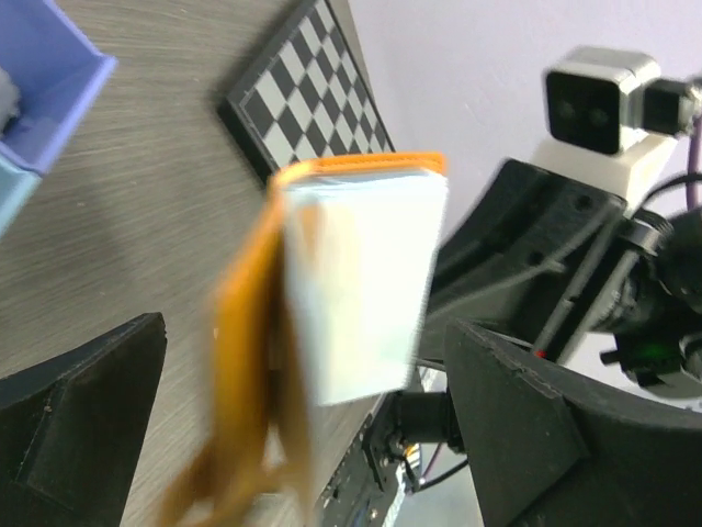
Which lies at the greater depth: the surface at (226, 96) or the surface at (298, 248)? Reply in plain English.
That's the surface at (226, 96).
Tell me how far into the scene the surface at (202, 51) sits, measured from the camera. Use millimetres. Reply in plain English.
The camera is 387 millimeters from the surface at (202, 51).
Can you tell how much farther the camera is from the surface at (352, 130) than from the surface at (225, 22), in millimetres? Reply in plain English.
By about 177 millimeters.
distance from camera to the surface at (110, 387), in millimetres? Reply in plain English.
103 millimeters from the camera.
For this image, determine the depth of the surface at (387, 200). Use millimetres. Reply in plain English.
Maybe 166 millimeters.
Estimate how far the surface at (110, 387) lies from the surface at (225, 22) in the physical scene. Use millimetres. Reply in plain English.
Close to 409 millimeters.
